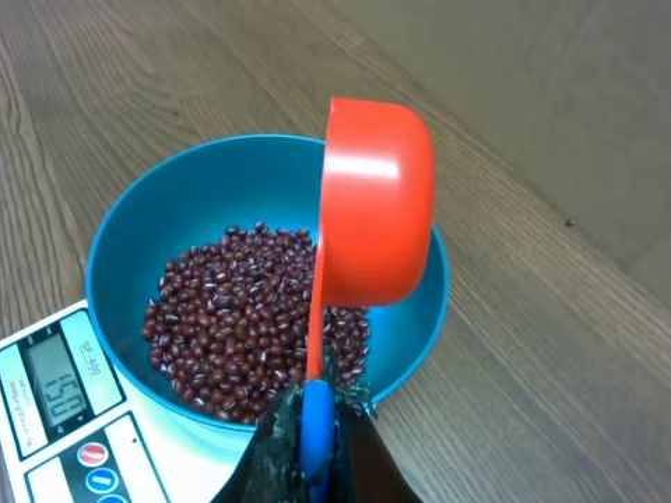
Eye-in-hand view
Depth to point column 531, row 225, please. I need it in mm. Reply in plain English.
It's about 401 millimetres away.
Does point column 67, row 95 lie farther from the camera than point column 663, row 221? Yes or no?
yes
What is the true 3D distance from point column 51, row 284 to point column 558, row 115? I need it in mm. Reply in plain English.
Somewhere around 413 millimetres.
